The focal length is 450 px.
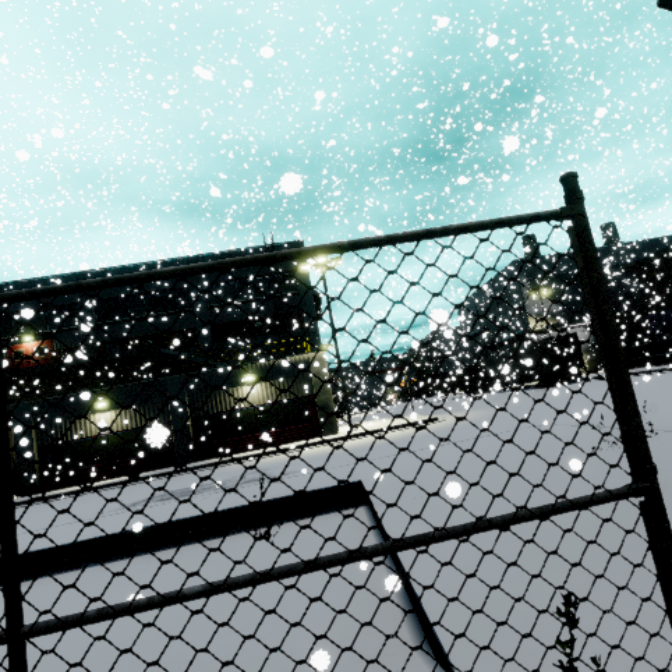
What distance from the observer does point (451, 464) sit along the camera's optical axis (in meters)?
7.95

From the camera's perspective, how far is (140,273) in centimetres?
157

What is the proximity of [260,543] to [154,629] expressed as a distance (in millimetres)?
2606

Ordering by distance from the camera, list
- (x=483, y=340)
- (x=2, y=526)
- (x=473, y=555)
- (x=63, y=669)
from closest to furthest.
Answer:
(x=2, y=526) < (x=473, y=555) < (x=63, y=669) < (x=483, y=340)

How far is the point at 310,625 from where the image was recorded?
4.03 meters

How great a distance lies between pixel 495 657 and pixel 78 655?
4.29 meters

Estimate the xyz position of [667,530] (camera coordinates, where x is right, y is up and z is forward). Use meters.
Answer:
(1.13, -0.67, 1.42)

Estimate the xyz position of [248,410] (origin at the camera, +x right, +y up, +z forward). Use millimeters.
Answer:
(-4874, -4298, 26004)

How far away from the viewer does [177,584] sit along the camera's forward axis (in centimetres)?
601

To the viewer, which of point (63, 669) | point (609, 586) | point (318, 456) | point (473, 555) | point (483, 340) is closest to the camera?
point (609, 586)

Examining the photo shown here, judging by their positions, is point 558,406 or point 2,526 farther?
point 558,406

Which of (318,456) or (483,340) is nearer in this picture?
(318,456)

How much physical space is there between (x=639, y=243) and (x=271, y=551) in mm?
62939

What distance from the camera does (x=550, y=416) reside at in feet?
49.3

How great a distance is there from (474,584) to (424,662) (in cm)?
60

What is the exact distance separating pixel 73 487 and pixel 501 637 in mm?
27232

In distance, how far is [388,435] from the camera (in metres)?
20.5

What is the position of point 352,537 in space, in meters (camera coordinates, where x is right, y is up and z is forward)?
(0.25, -2.93, 6.44)

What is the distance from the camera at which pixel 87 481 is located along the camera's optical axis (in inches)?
990

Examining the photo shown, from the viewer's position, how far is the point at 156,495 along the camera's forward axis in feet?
49.7

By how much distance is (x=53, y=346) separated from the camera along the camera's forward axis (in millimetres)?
34314

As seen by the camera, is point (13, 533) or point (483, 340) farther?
point (483, 340)

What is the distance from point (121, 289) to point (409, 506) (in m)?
34.5
